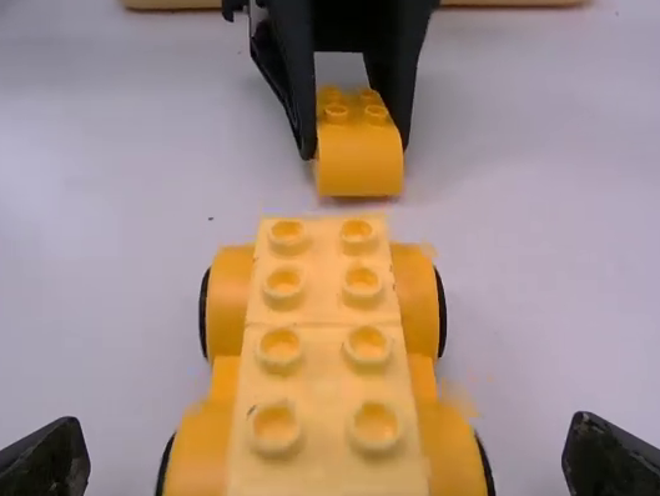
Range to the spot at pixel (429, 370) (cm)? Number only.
11.1
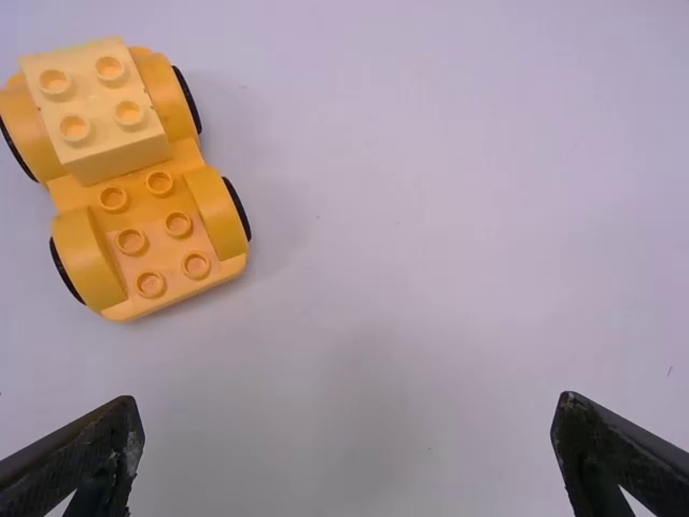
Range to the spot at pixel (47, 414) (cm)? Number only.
14.4
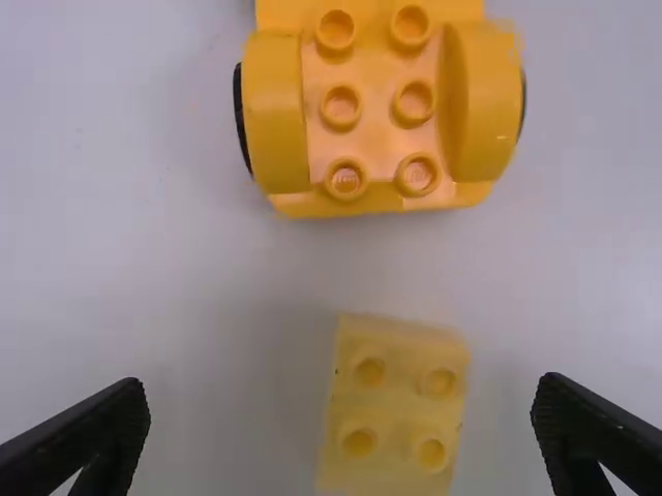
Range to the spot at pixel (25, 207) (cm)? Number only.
10.8
